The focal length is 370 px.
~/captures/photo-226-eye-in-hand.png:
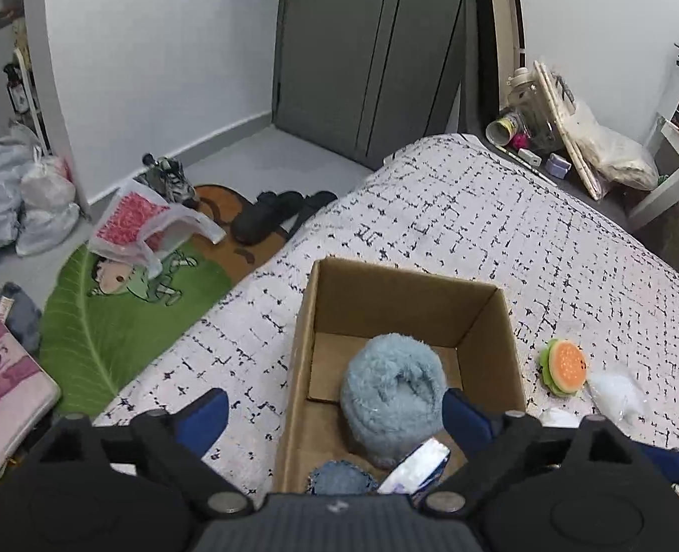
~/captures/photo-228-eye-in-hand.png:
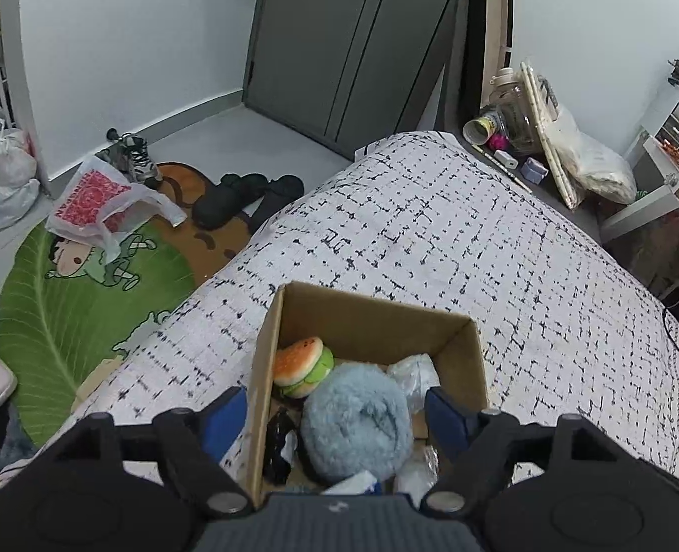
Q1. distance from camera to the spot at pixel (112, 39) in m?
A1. About 0.797 m.

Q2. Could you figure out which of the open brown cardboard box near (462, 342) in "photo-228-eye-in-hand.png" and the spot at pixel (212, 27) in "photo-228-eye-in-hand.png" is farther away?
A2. I think the spot at pixel (212, 27) in "photo-228-eye-in-hand.png".

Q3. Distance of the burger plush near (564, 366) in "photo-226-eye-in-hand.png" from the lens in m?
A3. Approximately 0.318 m.

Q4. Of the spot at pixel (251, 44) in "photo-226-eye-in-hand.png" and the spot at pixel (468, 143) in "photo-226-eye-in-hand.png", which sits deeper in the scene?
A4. The spot at pixel (251, 44) in "photo-226-eye-in-hand.png".

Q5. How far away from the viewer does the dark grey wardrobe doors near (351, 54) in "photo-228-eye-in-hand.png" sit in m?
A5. It's 1.156 m away.

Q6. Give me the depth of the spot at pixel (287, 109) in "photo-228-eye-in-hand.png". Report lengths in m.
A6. 1.436 m.

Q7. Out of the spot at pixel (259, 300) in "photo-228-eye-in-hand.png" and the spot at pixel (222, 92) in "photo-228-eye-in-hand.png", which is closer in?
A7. The closer one is the spot at pixel (259, 300) in "photo-228-eye-in-hand.png".

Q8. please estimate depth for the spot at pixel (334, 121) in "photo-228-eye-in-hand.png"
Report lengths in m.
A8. It's roughly 1.359 m from the lens.

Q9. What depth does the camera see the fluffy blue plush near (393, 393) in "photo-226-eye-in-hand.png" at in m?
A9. The fluffy blue plush near (393, 393) in "photo-226-eye-in-hand.png" sits about 0.251 m away.

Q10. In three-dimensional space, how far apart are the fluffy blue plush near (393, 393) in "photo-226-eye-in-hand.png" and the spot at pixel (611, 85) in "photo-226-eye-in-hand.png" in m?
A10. I'd say 1.119 m.

